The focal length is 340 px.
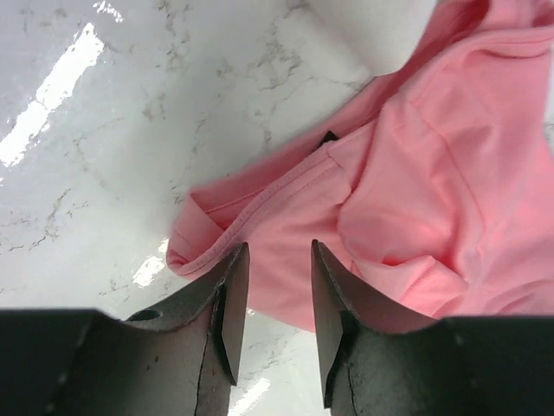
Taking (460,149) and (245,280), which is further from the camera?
(460,149)

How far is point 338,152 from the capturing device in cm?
15.5

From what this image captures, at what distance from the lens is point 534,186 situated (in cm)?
22.0

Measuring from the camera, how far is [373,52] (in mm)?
119

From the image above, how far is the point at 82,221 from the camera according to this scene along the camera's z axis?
0.473ft

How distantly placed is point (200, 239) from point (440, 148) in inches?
4.97

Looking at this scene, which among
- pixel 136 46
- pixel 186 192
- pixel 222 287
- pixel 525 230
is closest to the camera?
pixel 222 287

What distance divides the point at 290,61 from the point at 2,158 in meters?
0.119

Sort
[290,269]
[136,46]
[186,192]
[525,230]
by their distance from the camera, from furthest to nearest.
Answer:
[525,230] → [290,269] → [186,192] → [136,46]

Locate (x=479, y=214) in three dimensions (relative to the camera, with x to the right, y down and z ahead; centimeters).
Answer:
(10.6, 0.3, 18.0)

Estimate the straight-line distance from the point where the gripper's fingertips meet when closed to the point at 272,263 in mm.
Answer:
31

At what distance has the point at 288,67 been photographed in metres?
0.146

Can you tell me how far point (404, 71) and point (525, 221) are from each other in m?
0.148

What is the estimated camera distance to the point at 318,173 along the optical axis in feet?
0.506

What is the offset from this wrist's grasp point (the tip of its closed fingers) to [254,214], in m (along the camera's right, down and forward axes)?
(-0.010, -0.016, 0.003)

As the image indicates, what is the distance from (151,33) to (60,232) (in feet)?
0.295

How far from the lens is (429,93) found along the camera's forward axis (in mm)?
152

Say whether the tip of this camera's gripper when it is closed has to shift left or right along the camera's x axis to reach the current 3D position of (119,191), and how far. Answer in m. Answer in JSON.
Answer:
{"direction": "left", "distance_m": 0.068}

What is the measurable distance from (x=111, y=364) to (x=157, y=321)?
0.031 m

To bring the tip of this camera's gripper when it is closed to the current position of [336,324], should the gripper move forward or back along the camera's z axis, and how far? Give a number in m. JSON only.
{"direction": "back", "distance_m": 0.069}

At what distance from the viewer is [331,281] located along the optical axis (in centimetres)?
9.8

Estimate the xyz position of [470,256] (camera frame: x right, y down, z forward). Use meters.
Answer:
(0.113, 0.028, 0.201)

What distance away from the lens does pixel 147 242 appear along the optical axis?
15.8 centimetres

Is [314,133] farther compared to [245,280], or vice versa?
[314,133]

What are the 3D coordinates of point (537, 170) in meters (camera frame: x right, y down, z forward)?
(0.166, -0.026, 0.217)

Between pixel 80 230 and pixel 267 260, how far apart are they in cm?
8.7
